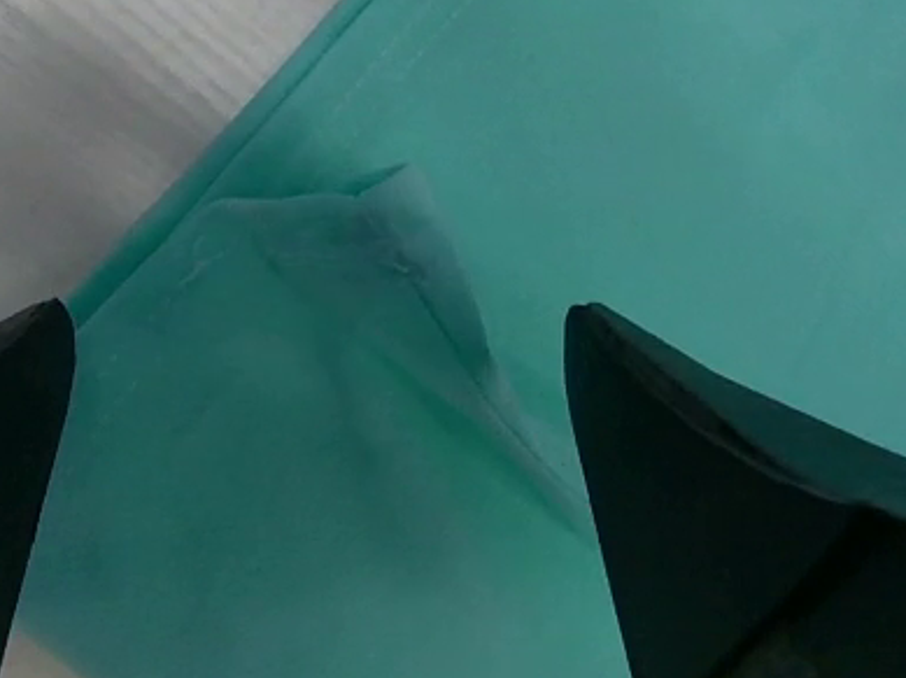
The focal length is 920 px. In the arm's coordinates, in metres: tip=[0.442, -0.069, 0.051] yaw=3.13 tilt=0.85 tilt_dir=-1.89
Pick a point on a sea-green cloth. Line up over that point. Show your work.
Sea-green cloth: pixel (732, 64)
Going straight down, the gripper lands at: (272, 287)
Offset right in the picture ≈ 0.105 m
Offset up in the picture ≈ 0.046 m
Picture right, in the arm's axes = (cos(yaw), sin(yaw)) = (cos(3.13), sin(3.13)) = (-1.000, 0.012)
Picture up, in the arm's axes = (-sin(yaw), cos(yaw)) = (-0.012, -1.000)
Move = offset right × picture right + offset up × picture up = 0.105 × (-1.000, 0.012) + 0.046 × (-0.012, -1.000) = (-0.106, -0.045) m
Target = tip + move = (0.442, -0.069) + (-0.106, -0.045) = (0.336, -0.114) m
Distance to move = √((-0.106)² + (-0.045)²) = 0.115 m
Already lined up (within 0.02 m)? 0.115 ≥ 0.02, so no
